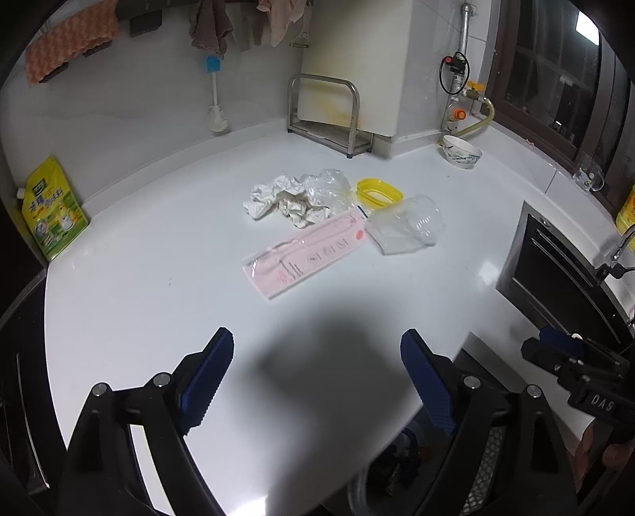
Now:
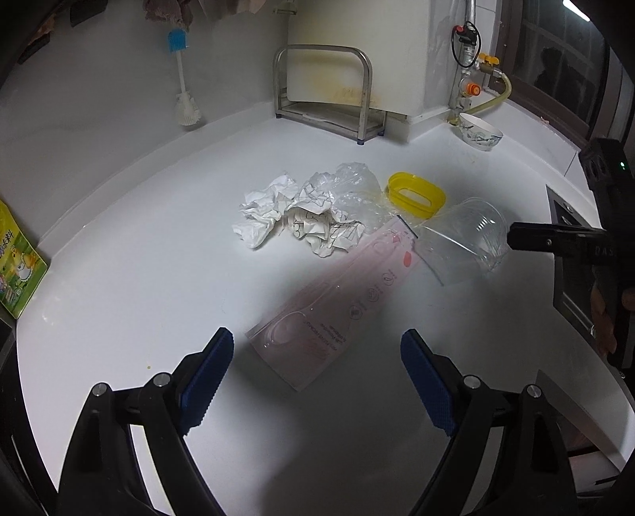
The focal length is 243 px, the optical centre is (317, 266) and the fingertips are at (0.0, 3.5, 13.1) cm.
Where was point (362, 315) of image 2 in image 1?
[317, 261]
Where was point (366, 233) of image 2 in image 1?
[332, 216]
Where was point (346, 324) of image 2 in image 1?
[305, 265]
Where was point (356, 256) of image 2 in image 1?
[320, 227]
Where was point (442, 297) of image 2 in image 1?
[382, 263]
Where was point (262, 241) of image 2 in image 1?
[262, 215]
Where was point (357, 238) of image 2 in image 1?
[324, 218]
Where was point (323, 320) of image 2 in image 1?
[290, 260]
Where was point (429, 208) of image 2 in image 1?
[388, 205]
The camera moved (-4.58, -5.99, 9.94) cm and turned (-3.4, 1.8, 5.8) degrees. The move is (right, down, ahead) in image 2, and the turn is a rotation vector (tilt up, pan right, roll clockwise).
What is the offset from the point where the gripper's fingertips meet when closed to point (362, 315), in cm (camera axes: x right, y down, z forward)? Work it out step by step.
Same point in image 1: (317, 261)
Lens distortion: small
With the camera's turn undone = (317, 261) rotated by (3.4, -1.8, -5.8) degrees = (308, 247)
Disparity in y = 247 - 315 = -68 px
Pixels from centre = 247 - 266 = -19 px
Depth = (focal length × move down - pixels from centre × move ahead) / disparity = (243 × (-5.99) - (-19) × 9.94) / (-68) = (-1455.57 - (-188.86)) / (-68) = -1266.71 / (-68) = 18.6 cm
Right of the camera = (x - centre x) × depth / focal length = (362 - 317) × 18.6 / 243 = 3.4 cm
Down from the camera = (y - centre y) × depth / focal length = (315 - 266) × 18.6 / 243 = 3.8 cm
From the fingertips = (right, down, depth) - fingertips = (3.4, 3.8, 18.6) - (0.0, 3.5, 13.1) = (3.4, 0.3, 5.5) cm
Would closing now pinch that exact spot? no
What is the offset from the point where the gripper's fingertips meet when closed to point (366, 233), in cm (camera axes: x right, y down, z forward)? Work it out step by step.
Same point in image 1: (332, 216)
Lens distortion: small
With the camera's turn undone = (332, 216) rotated by (3.4, -1.8, -5.8) degrees = (319, 200)
Disparity in x = 319 - 366 = -47 px
Pixels from centre = 319 - 317 = 2 px
Depth = (focal length × move right - pixels from centre × move ahead) / disparity = (243 × (-4.58) - 2 × 9.94) / (-47) = (-1112.94 - 19.88) / (-47) = -1132.82 / (-47) = 24.1 cm
Right of the camera = (x - centre x) × depth / focal length = (366 - 317) × 24.1 / 243 = 4.9 cm
Down from the camera = (y - centre y) × depth / focal length = (233 - 266) × 24.1 / 243 = -3.3 cm
From the fingertips = (right, down, depth) - fingertips = (4.9, -3.3, 24.1) - (0.0, 3.5, 13.1) = (4.9, -6.8, 11.0) cm
Would closing now pinch that exact spot? no
